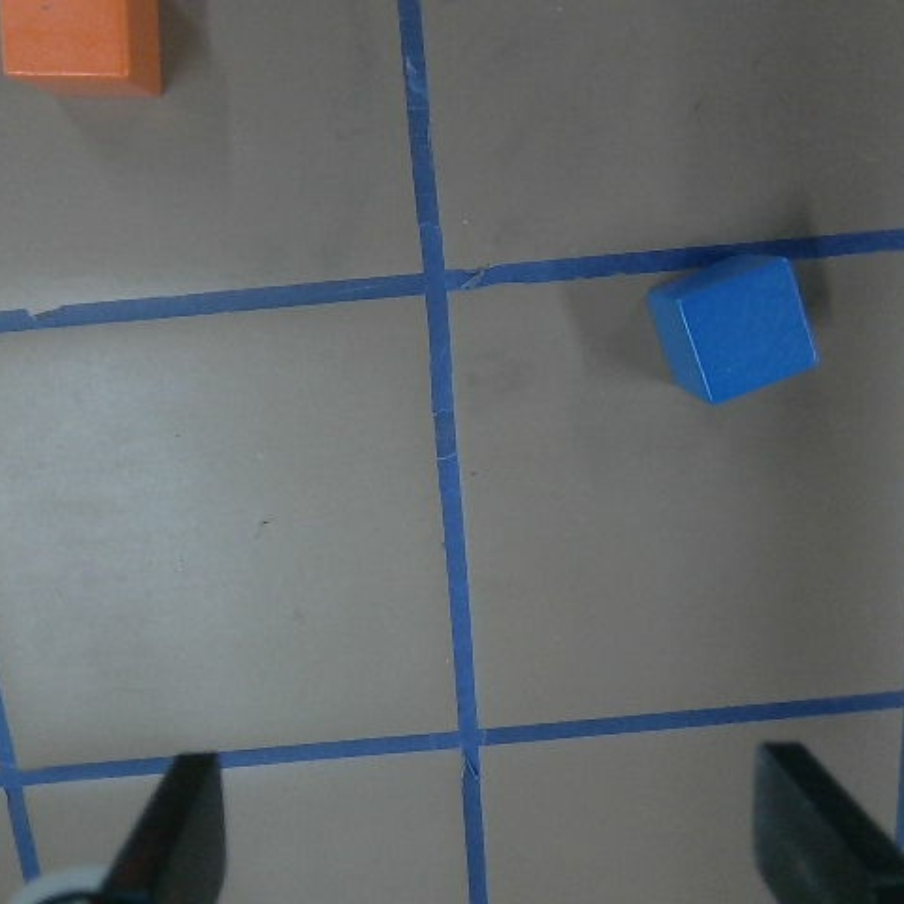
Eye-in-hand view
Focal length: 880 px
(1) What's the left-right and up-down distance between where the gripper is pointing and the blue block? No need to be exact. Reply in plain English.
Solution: 0.12 meters to the right and 0.08 meters up to line up with the blue block.
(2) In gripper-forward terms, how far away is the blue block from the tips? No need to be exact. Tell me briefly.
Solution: 0.22 meters ahead.
